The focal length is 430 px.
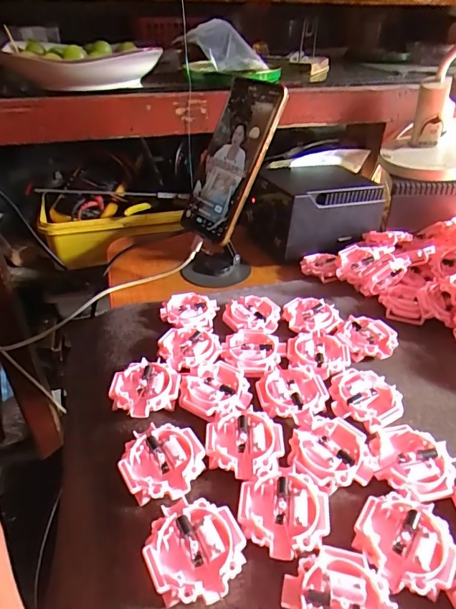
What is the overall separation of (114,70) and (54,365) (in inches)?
20.81

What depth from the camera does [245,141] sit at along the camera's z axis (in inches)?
17.05

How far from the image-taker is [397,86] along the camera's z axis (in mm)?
604

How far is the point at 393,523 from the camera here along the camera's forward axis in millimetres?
251

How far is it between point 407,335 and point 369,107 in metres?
0.371

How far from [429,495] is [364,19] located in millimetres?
839

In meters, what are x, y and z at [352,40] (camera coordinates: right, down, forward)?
(0.234, -0.496, 0.803)

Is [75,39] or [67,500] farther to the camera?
[75,39]

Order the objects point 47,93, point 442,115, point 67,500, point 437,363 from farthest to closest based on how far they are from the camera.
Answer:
point 442,115
point 47,93
point 437,363
point 67,500

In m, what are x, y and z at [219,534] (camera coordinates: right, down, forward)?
(-0.005, 0.130, 0.241)

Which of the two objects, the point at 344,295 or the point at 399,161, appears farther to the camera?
the point at 399,161

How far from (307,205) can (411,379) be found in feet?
0.743

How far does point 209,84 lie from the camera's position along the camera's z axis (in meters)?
0.545

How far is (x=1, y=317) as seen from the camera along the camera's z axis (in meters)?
0.642

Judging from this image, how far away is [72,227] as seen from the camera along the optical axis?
587mm

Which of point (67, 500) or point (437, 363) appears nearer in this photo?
point (67, 500)

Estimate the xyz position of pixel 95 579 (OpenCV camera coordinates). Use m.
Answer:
(-0.075, 0.157, 0.243)

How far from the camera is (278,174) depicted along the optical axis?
576mm

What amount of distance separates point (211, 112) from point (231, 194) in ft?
0.570

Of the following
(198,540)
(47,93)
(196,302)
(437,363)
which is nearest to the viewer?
(198,540)

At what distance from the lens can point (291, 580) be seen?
22.3cm

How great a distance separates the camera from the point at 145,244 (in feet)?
1.758

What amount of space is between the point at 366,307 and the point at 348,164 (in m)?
0.282
